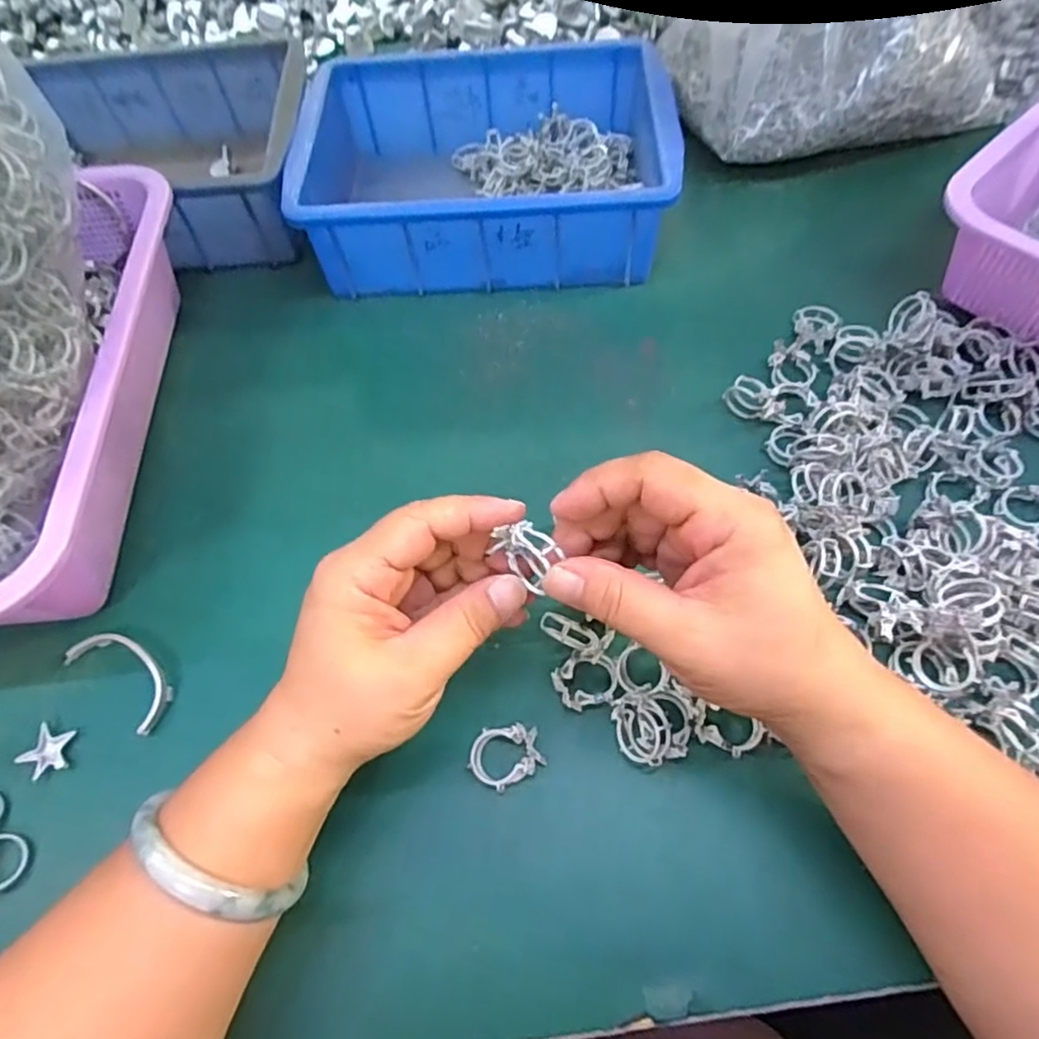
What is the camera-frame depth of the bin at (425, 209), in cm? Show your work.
Edges: (282, 178), (685, 163)
Actual size parallel to the image plane ~ 28.0 cm
Size in pixels = sqrt((685 - 282)**2 + (178 - 163)**2) = 403 px
Focal length ~ 640 px
Distance from the camera = focal length * actual size / size in pixels = 640 * 28.0 / 403 = 44.5 cm
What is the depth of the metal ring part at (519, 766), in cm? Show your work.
Edges: (468, 760), (546, 760)
Actual size parallel to the image plane ~ 3.5 cm
Size in pixels = 546 - 468 = 78 px
Distance from the camera = focal length * actual size / size in pixels = 640 * 3.5 / 78 = 28.7 cm
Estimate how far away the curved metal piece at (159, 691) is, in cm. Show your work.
Edges: (77, 642), (160, 720)
Actual size parallel to the image plane ~ 5.6 cm
Size in pixels = sqrt((160 - 77)**2 + (720 - 642)**2) = 114 px
Distance from the camera = focal length * actual size / size in pixels = 640 * 5.6 / 114 = 31.4 cm
